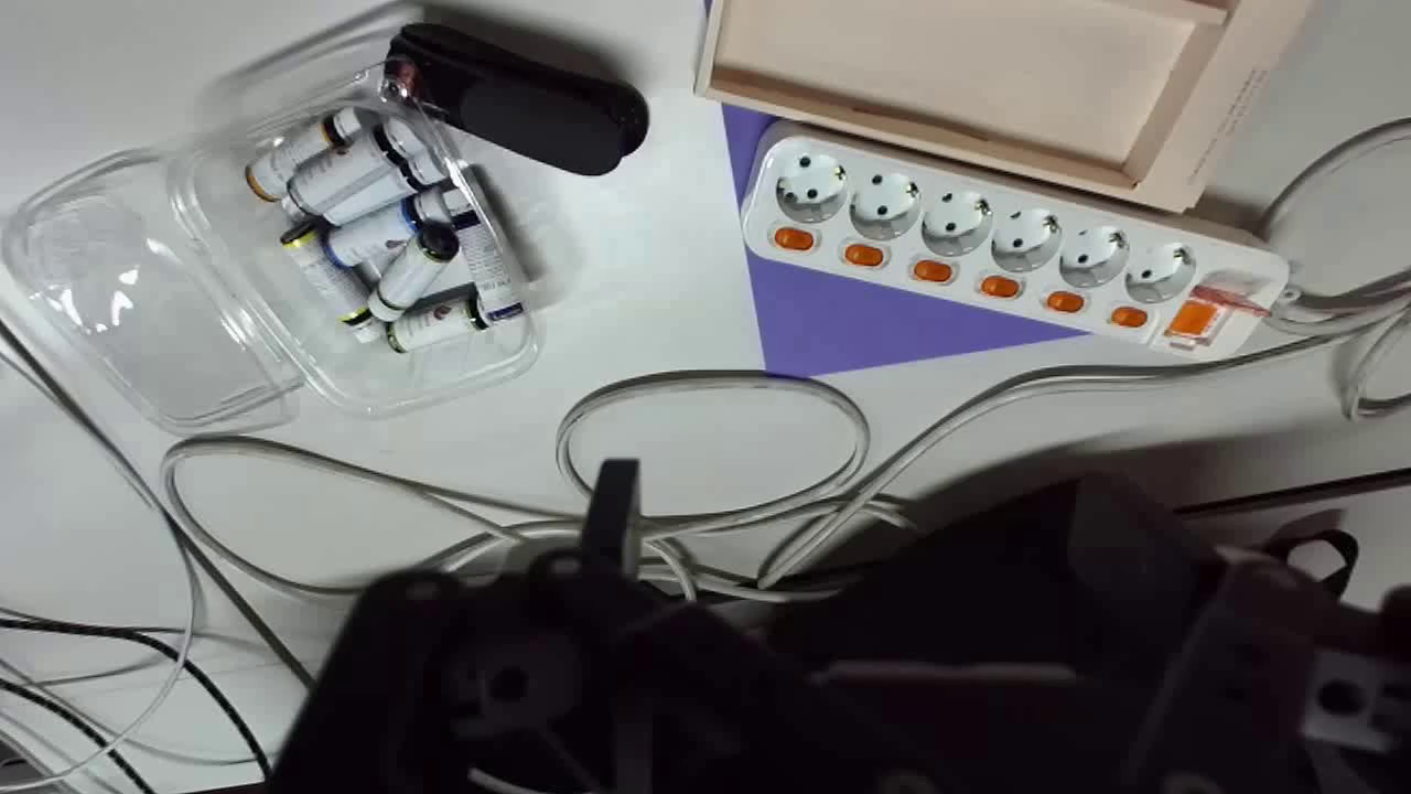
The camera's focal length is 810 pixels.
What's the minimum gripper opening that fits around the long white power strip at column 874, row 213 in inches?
roughly 3.0 inches
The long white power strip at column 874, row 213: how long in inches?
roughly 12.5 inches
